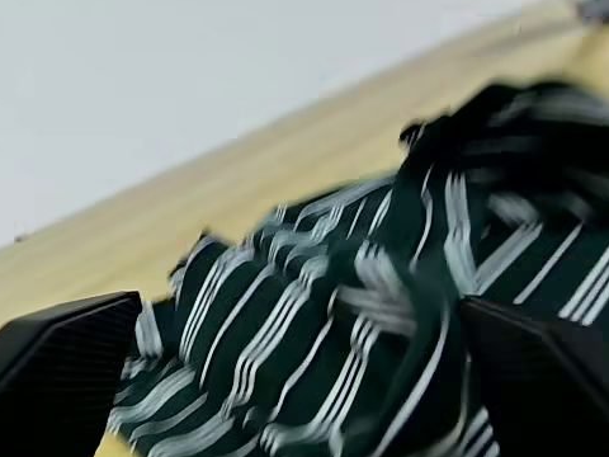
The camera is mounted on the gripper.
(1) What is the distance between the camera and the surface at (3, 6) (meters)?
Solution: ~0.517 meters.
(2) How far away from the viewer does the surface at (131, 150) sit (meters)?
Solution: ~0.649 meters.
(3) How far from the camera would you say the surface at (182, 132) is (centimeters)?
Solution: ~69.1 centimeters.
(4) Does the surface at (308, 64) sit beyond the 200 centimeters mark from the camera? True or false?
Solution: False.
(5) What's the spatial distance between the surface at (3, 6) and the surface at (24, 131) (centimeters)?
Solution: ~15.8 centimeters.
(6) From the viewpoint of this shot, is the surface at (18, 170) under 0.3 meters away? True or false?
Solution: False.
